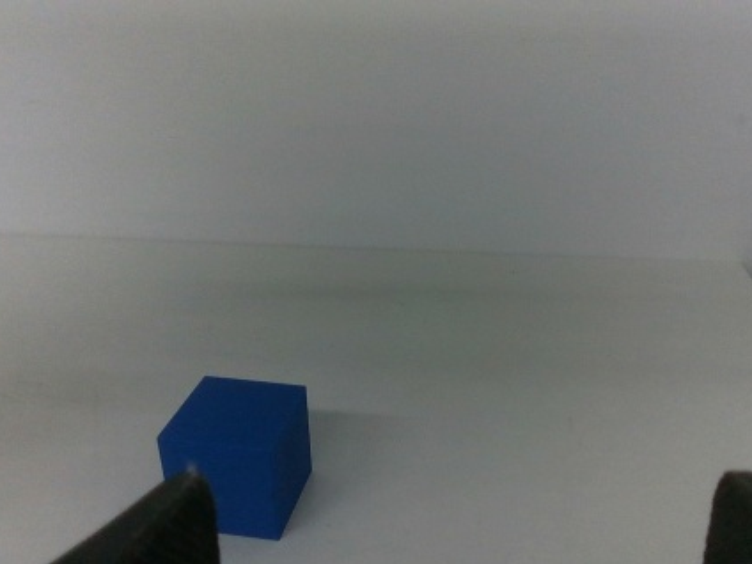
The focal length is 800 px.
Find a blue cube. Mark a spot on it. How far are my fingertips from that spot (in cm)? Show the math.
Where the fingertips would meet: at (458, 539), depth ≈ 11.9 cm
Blue cube: at (236, 431), depth ≈ 34.5 cm
Forward = object depth - fingertip depth = 34.5 - 11.9 = 22.6 cm
Right of the fingertips ≈ -8.1 cm
Down from the fingertips ≈ 1.5 cm
Distance = √(forward² + right² + down²) = √(22.6² + (-8.1)² + 1.5²) = 24.1 cm
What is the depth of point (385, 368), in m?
0.491
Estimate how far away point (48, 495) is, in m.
0.379
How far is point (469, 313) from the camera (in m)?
0.559
